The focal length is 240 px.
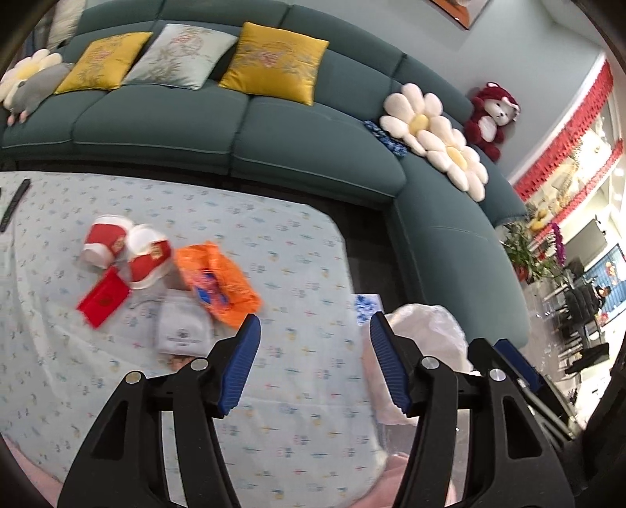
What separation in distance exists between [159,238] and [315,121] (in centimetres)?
81.7

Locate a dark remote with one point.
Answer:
[15, 209]

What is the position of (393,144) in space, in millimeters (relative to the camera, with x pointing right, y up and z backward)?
(380, 522, -1019)

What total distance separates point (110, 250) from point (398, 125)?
4.466ft

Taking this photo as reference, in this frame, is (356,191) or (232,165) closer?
(232,165)

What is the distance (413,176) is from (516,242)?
118.5 cm

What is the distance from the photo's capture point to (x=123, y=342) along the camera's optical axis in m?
0.237

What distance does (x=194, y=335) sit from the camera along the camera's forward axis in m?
0.275

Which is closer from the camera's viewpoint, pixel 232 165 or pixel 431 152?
pixel 232 165

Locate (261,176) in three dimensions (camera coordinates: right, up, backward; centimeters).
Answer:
(-19.0, 28.2, -83.5)

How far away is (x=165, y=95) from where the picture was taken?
0.642 meters

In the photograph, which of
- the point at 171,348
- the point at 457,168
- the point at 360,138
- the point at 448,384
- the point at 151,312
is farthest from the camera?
the point at 457,168

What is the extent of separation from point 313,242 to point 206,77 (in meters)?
0.903

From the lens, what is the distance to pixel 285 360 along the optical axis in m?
0.321

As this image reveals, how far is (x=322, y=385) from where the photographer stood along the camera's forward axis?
318 millimetres

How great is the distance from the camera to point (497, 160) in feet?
4.425

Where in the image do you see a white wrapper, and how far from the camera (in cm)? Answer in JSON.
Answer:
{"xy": [181, 330], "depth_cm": 27.0}

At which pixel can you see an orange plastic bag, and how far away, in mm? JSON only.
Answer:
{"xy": [216, 283], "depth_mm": 336}

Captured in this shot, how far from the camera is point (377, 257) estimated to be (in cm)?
117.2

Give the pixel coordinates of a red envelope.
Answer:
(103, 300)

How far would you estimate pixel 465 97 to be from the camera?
118.9 cm

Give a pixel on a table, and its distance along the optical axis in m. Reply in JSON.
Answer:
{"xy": [297, 257], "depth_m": 0.432}
